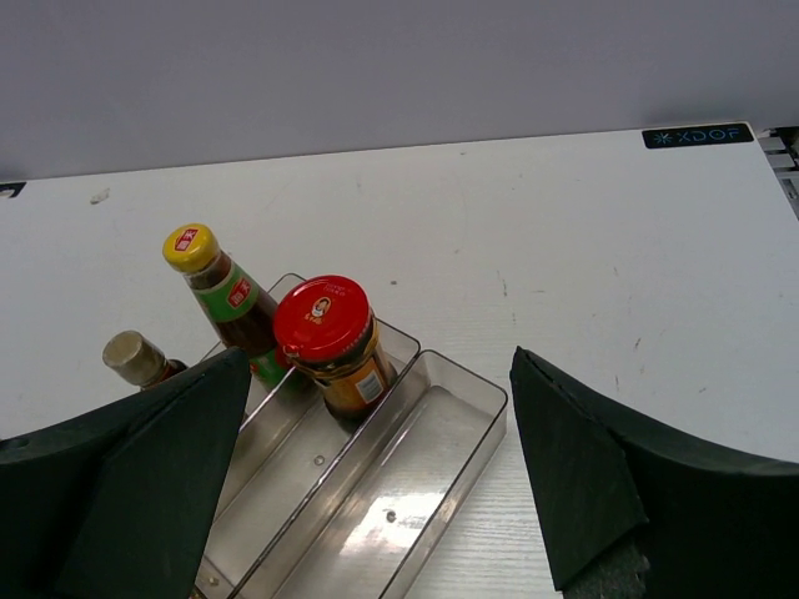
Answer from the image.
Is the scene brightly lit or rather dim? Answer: The scene is rather dim, with a greyish cast over the table and wall.
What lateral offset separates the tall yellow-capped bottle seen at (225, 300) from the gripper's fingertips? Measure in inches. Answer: 4.4 inches to the left or so.
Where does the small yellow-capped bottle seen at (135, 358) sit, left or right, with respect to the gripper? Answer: Pretty sure it's left.
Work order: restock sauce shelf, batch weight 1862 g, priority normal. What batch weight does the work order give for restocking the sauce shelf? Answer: The work order gives a batch weight of 1862 g.
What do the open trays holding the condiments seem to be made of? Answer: They seem to be made of clear, see-through plastic.
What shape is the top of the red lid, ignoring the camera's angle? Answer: Round, like a disc
